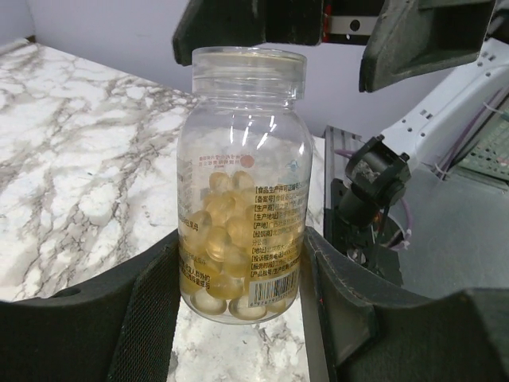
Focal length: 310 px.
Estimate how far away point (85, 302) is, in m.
0.06
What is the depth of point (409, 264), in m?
0.50
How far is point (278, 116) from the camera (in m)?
0.10
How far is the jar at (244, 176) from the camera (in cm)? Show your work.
Real span ~ 9.0 cm
Edge pixels: (244, 48), (244, 323)
Span in pixels = 323 - 48 = 275 px
Depth = focal length * real span / span in pixels = 310 * 9.0 / 275 = 10.1 cm
